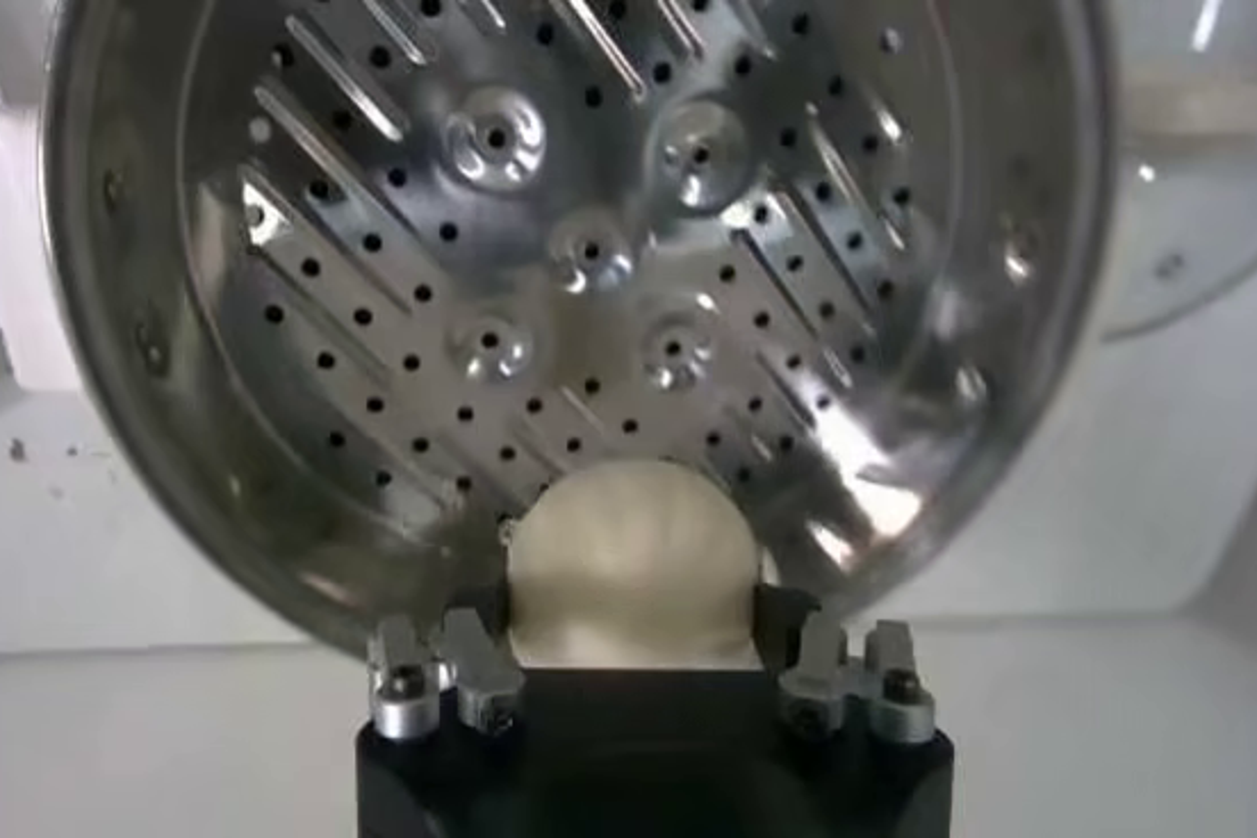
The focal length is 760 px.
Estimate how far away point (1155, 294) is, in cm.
48.5
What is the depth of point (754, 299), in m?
0.293
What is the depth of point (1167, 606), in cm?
62.0
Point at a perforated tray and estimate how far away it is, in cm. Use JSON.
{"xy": [609, 297], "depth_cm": 28.6}
